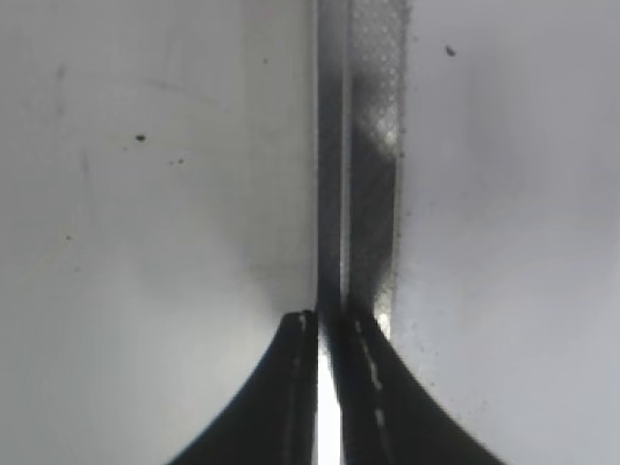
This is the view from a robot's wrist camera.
> Report the depth value at the spot at (518, 277). Use cm.
11.5 centimetres
> How much more remote from the camera is the spot at (530, 252) than the spot at (292, 427) in cm?
3.5 centimetres
> Now find how far the spot at (195, 398) is from the spot at (2, 348). Use cm.
4.1 centimetres
> Along the viewing direction, how far away is the spot at (195, 398) in cm?
12.7 centimetres
> Depth reading at the spot at (2, 348) in cm?
12.0 centimetres
> From where this photo was taken, how far away is the spot at (281, 245) in cm?
11.4 centimetres
> Would you say the spot at (598, 108) sits under 20 centimetres away from the camera?
yep
